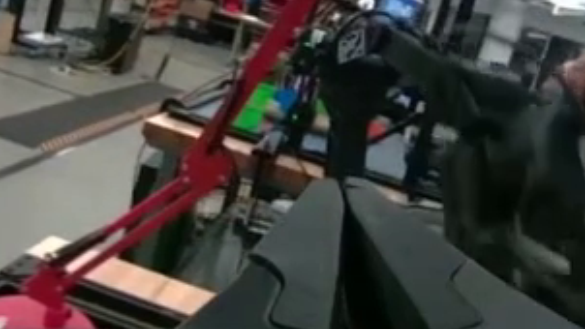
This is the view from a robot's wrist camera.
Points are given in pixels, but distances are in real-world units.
- est. distance the spot at (x=556, y=37) to the spot at (x=210, y=153): 487 cm
- the spot at (x=84, y=122) z distance from camera: 436 cm
- the spot at (x=78, y=0) depth estimate: 559 cm
- camera-to-spot at (x=43, y=312) distance: 69 cm
- the spot at (x=556, y=37) depth: 488 cm
